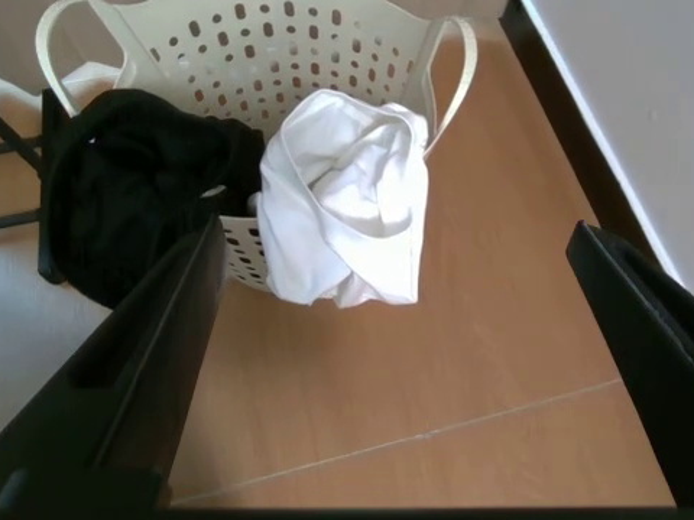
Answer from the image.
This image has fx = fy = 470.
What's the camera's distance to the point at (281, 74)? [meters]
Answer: About 0.777 m.
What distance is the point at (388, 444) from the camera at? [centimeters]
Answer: About 69.5 cm.
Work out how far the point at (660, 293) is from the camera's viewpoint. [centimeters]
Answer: About 14.8 cm.
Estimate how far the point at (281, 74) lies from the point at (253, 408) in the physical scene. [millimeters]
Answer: About 535 mm.
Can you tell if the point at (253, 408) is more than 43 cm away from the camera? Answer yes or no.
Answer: Yes.
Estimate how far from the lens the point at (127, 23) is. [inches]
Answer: About 23.1 in.
